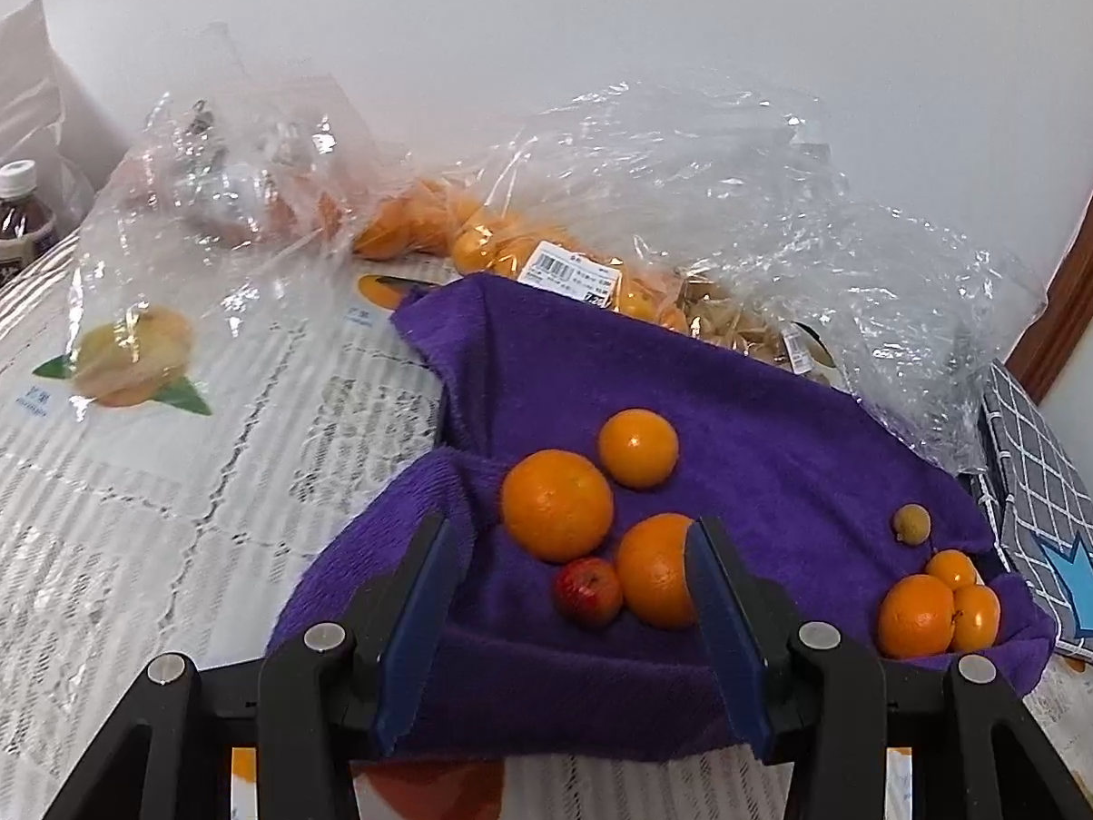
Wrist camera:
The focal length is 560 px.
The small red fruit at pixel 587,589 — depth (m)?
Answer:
0.169m or so.
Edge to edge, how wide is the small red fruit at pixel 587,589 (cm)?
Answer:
2.2cm or so.
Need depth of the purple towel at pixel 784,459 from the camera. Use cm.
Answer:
It's 30.5cm away.
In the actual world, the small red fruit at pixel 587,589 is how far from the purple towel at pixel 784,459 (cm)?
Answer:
Around 18.1cm, point to point.
